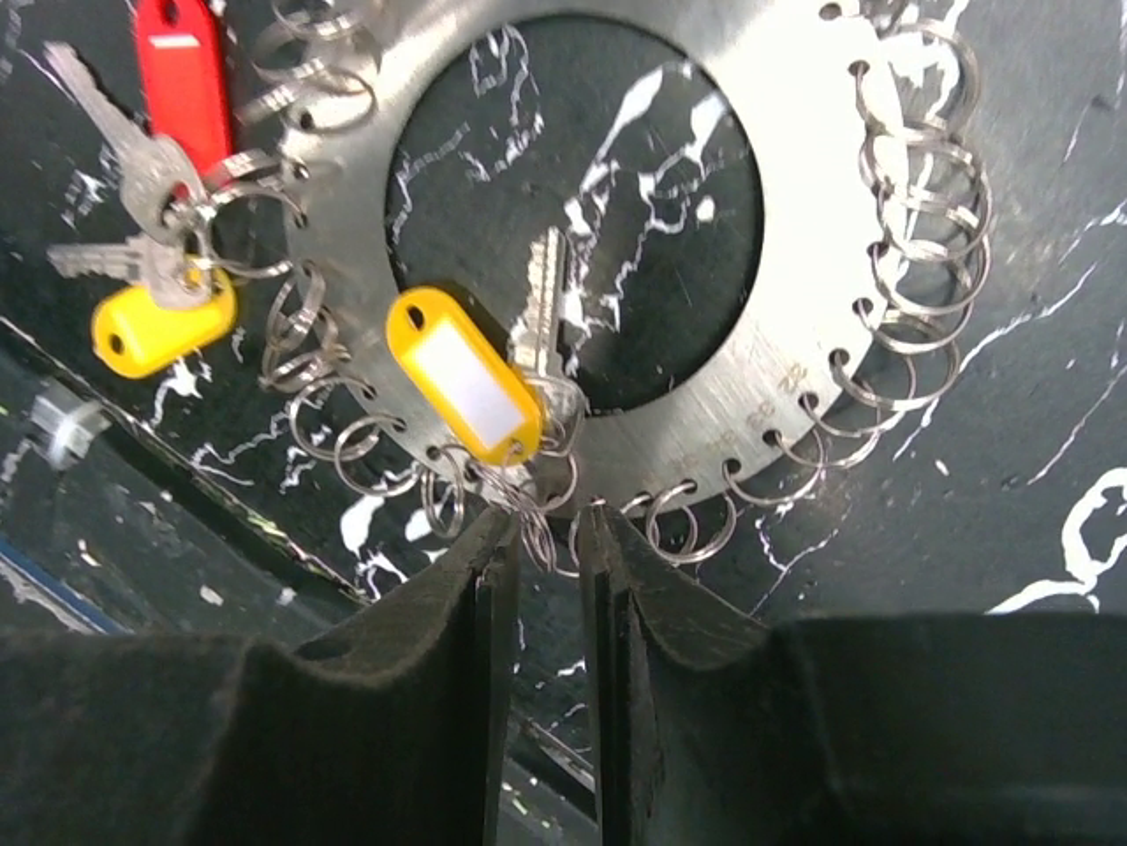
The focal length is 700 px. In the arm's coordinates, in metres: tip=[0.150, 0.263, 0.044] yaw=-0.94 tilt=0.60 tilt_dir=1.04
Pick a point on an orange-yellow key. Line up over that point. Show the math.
Orange-yellow key: at (479, 395)
Where the gripper would land: (559, 460)
Gap right in the picture ~ -0.018 m
Gap up in the picture ~ 0.018 m
Picture right, in the arm's axes = (cos(yaw), sin(yaw)) = (cos(-0.94), sin(-0.94)) = (0.590, -0.808)
Picture up, in the arm's axes = (-sin(yaw), cos(yaw)) = (0.808, 0.590)
Move = gap right * picture right + gap up * picture up = -0.018 * (0.590, -0.808) + 0.018 * (0.808, 0.590) = (0.004, 0.025) m
Goal = tip + move = (0.150, 0.263) + (0.004, 0.025) = (0.154, 0.288) m
Distance to move = sqrt(0.004**2 + 0.025**2) = 0.025 m
Lined up already (within 0.02 m)? 0.025 >= 0.02, so no
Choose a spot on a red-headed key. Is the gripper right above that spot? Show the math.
Red-headed key: at (178, 36)
Where the gripper would land: (559, 460)
Gap right in the picture ~ -0.090 m
Gap up in the picture ~ 0.098 m
Picture right, in the arm's axes = (cos(yaw), sin(yaw)) = (cos(-0.94), sin(-0.94)) = (0.590, -0.808)
Picture up, in the arm's axes = (-sin(yaw), cos(yaw)) = (0.808, 0.590)
Move = gap right * picture right + gap up * picture up = -0.090 * (0.590, -0.808) + 0.098 * (0.808, 0.590) = (0.026, 0.131) m
Goal = tip + move = (0.150, 0.263) + (0.026, 0.131) = (0.176, 0.394) m
Distance to move = sqrt(0.026**2 + 0.131**2) = 0.134 m
Lined up (within 0.02 m)? 0.134 >= 0.02, so no
